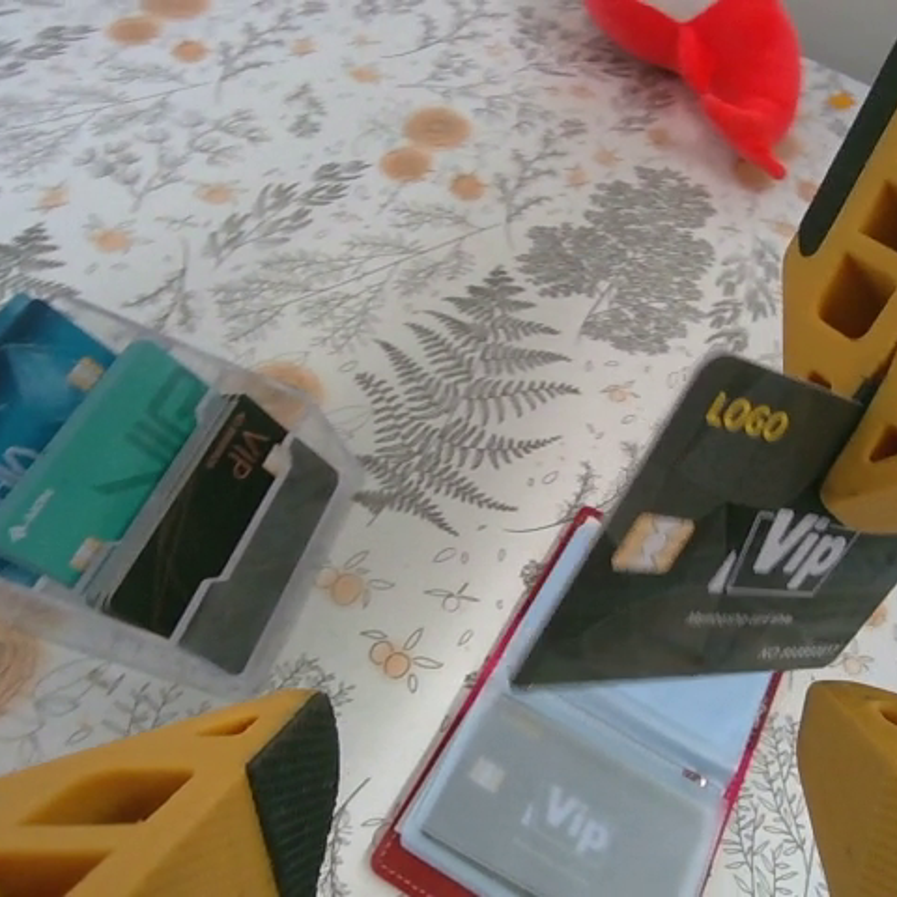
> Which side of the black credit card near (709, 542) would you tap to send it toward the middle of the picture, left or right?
Right
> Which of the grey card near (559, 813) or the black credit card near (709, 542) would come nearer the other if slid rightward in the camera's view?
The grey card
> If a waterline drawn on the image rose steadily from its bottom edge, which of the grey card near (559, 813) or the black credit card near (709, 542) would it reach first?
The grey card
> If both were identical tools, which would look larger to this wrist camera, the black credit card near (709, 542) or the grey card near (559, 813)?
The black credit card
